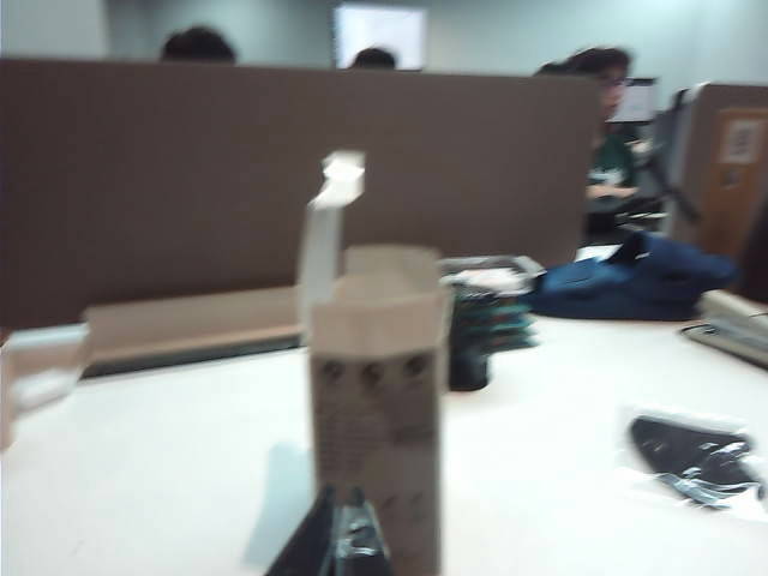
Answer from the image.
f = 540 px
Q: Tell me the distance between the camera and the upright mask box at x=375, y=408. (Unit: m) Leave out the unit.
A: 0.305
